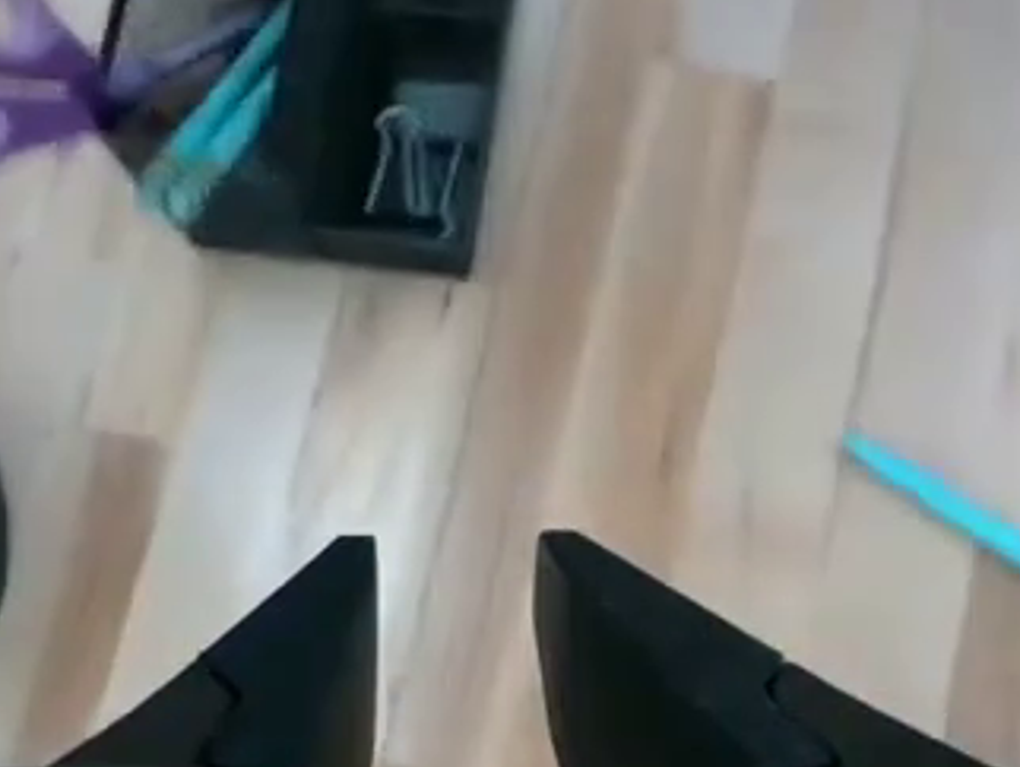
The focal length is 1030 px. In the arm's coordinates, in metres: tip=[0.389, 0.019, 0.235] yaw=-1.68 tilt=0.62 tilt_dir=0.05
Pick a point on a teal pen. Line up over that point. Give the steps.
Teal pen: at (216, 112)
Where the gripper would land: (486, 653)
Offset right in the image ~ -0.069 m
Offset up in the image ~ 0.145 m
Image right, in the arm's axes = (cos(yaw), sin(yaw)) = (cos(-1.68), sin(-1.68)) = (-0.109, -0.994)
Image up, in the arm's axes = (-sin(yaw), cos(yaw)) = (0.994, -0.109)
Move = offset right * image right + offset up * image up = -0.069 * (-0.109, -0.994) + 0.145 * (0.994, -0.109) = (0.152, 0.053) m
Target = tip + move = (0.389, 0.019) + (0.152, 0.053) = (0.541, 0.072) m
Distance to move = sqrt(0.152**2 + 0.053**2) = 0.161 m
Lined up to begin with (within 0.02 m)? 0.161 >= 0.02, so no
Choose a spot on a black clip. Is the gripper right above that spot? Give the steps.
Black clip: at (426, 150)
Where the gripper would land: (486, 653)
Offset right in the image ~ -0.016 m
Offset up in the image ~ 0.173 m
Image right, in the arm's axes = (cos(yaw), sin(yaw)) = (cos(-1.68), sin(-1.68)) = (-0.109, -0.994)
Image up, in the arm's axes = (-sin(yaw), cos(yaw)) = (0.994, -0.109)
Move = offset right * image right + offset up * image up = -0.016 * (-0.109, -0.994) + 0.173 * (0.994, -0.109) = (0.174, -0.003) m
Target = tip + move = (0.389, 0.019) + (0.174, -0.003) = (0.563, 0.016) m
Distance to move = sqrt(0.174**2 + (-0.003)**2) = 0.174 m
Lined up (within 0.02 m)? 0.174 >= 0.02, so no
